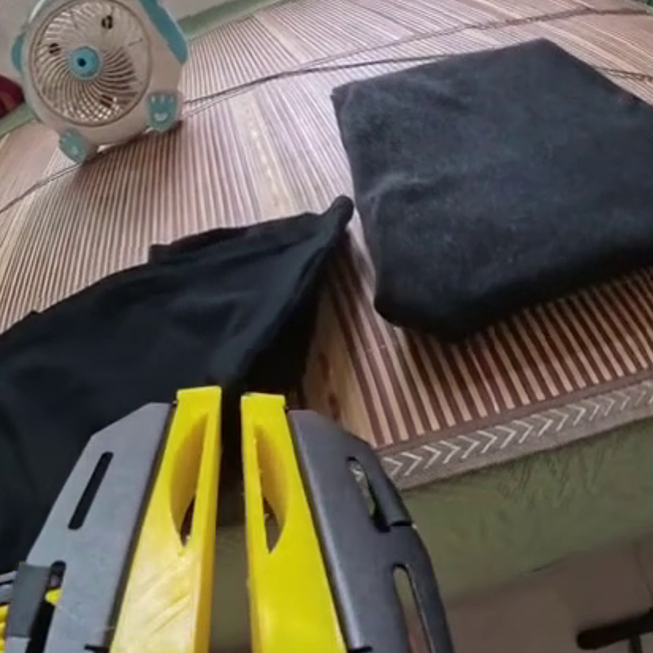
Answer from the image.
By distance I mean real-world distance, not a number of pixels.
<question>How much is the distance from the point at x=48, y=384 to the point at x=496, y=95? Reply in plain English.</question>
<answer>Around 580 mm, point to point.</answer>
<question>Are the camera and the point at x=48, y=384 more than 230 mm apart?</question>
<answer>yes</answer>
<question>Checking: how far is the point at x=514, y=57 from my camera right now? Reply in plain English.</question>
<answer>I'd say 486 mm.</answer>
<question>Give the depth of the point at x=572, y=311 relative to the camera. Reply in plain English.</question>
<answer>Close to 332 mm.</answer>
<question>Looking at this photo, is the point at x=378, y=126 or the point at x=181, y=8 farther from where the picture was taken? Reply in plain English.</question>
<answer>The farther one is the point at x=181, y=8.</answer>
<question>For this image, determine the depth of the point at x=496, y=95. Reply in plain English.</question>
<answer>458 mm.</answer>
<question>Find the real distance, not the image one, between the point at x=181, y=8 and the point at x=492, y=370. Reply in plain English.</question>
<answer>Approximately 1761 mm.</answer>
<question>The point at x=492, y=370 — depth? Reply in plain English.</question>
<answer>Roughly 317 mm.</answer>
